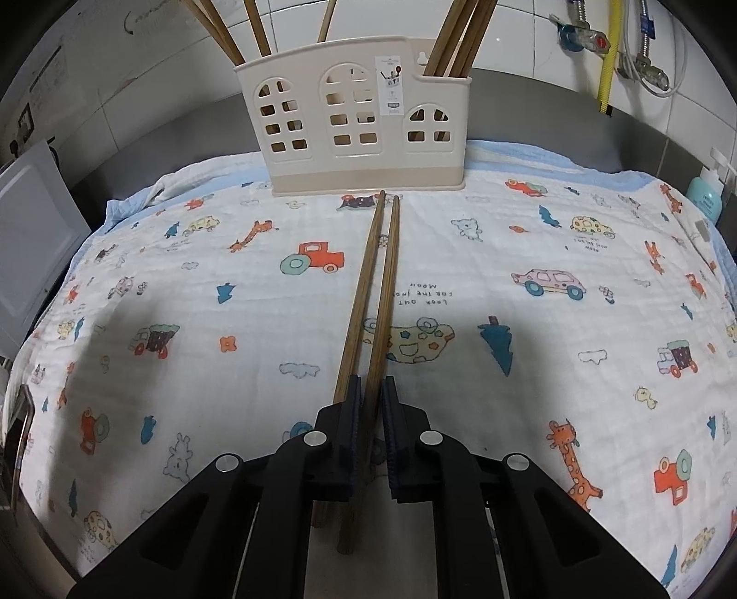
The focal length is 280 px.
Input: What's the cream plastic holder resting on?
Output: It's sitting on the white printed cloth.
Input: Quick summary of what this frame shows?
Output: A black gripper is over a pair of wooden chopsticks on a cartoon-print cloth, with a cream plastic holder containing more sticks behind them.
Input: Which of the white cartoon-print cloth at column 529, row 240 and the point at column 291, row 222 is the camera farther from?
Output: the point at column 291, row 222
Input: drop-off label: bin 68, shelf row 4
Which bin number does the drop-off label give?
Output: bin 68
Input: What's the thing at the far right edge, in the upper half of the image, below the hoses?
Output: a blue pump bottle
